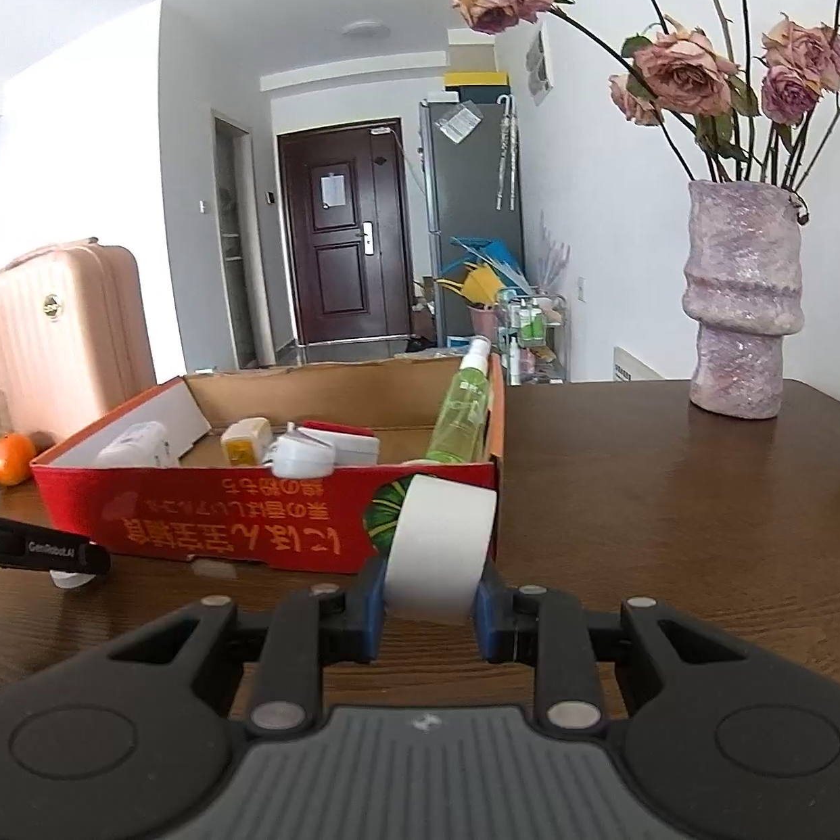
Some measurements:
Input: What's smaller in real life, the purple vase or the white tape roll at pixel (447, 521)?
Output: the white tape roll
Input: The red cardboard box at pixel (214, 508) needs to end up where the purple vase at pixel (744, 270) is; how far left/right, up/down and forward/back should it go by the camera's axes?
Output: 16.4 inches to the right / 7.9 inches up / 4.6 inches forward
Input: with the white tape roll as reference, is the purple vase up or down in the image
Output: up
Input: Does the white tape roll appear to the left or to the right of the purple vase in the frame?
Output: left
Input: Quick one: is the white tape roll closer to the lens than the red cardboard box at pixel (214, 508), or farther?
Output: closer
